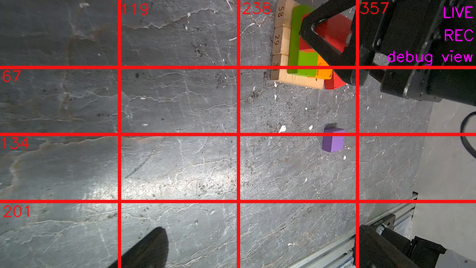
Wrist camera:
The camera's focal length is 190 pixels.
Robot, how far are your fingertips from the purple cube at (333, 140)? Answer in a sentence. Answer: The Euclidean distance from the gripper fingertips to the purple cube at (333, 140) is 0.212 m.
